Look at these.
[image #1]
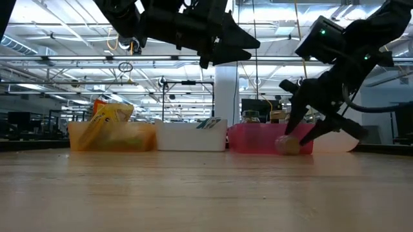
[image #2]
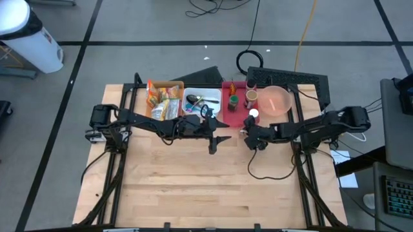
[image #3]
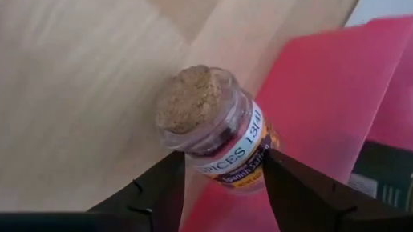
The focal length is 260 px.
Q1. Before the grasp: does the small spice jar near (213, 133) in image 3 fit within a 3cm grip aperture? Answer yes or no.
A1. No

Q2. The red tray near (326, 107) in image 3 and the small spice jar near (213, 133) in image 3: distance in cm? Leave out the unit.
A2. 6.1

